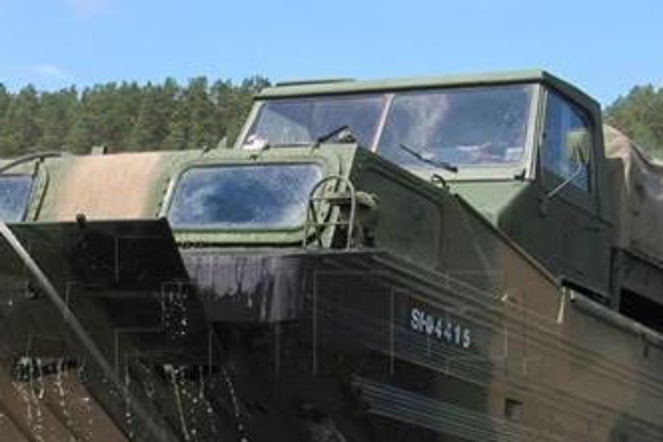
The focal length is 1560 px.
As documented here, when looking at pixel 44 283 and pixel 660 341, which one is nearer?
pixel 44 283

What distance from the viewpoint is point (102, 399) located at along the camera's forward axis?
452cm

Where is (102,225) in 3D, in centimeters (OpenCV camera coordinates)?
(-58, 1, 396)

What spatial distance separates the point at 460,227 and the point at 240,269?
3.38ft

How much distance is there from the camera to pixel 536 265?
523 centimetres

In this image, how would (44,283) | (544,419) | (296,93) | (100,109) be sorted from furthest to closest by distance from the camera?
(100,109) → (296,93) → (544,419) → (44,283)

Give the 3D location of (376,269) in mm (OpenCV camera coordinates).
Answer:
(121, 131, 4273)

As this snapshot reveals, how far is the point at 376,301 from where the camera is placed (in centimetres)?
428

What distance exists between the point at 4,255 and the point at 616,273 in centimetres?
326

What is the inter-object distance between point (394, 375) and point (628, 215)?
2592 millimetres

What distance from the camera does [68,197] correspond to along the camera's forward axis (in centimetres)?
508

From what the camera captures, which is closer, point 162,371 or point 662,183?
point 162,371

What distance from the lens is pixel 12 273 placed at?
4192mm

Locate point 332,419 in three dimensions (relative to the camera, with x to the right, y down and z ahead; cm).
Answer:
(0, 55, 435)

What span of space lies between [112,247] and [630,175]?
3.34m

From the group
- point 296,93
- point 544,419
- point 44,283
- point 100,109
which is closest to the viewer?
point 44,283

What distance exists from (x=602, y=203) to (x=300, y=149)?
215cm

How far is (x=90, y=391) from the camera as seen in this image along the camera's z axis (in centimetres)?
453

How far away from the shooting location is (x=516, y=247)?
5119 mm

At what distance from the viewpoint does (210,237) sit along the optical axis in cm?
461

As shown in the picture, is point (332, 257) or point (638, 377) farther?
point (638, 377)

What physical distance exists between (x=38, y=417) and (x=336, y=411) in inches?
42.6

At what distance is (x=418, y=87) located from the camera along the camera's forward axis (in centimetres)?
622
